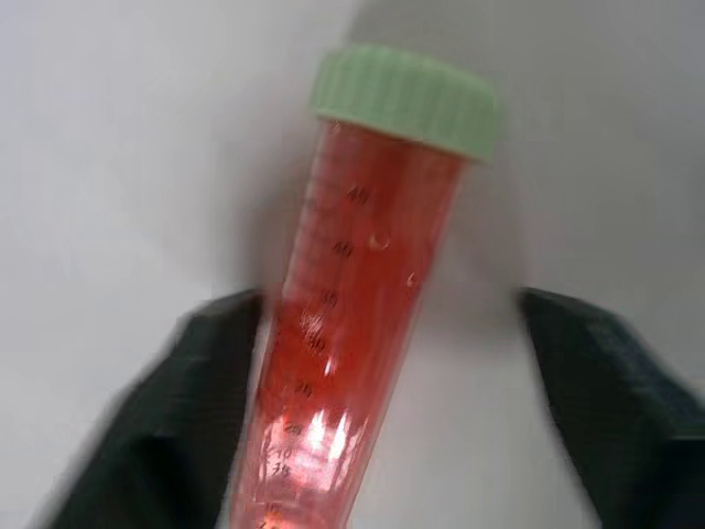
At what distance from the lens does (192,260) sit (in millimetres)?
102

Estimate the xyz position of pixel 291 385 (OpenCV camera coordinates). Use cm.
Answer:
(-1.3, 2.5, 9.1)

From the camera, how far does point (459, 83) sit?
2.79 inches

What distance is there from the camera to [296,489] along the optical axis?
9.8 centimetres

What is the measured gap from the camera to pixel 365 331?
0.085m

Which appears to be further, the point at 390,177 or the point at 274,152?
the point at 274,152

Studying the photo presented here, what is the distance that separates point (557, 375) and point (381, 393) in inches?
1.42

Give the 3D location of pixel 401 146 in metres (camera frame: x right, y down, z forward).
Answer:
(0.008, -0.020, 0.072)

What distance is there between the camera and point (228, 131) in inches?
3.71

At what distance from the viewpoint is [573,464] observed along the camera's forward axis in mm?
81

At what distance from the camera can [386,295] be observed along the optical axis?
8.3 centimetres

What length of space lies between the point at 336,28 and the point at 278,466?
0.095 metres

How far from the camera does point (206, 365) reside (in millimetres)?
69

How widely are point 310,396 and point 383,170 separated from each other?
48 millimetres

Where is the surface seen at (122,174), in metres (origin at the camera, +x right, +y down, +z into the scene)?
(-0.053, -0.021, 0.098)

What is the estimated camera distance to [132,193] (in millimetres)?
99

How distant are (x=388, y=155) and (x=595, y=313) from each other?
4.6 cm

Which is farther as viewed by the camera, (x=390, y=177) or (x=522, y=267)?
(x=522, y=267)

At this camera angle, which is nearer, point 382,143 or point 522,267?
point 382,143

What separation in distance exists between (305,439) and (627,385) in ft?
0.203
